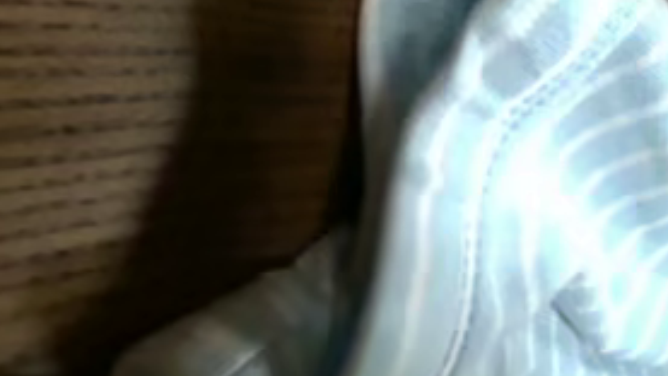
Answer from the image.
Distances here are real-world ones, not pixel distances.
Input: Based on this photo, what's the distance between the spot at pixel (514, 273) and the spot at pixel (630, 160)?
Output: 0.028m
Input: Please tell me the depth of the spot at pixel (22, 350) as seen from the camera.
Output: 0.092m
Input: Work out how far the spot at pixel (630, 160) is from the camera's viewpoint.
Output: 0.120m
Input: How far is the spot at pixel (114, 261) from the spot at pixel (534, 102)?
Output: 0.056m
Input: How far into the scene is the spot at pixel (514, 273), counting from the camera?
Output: 0.112m
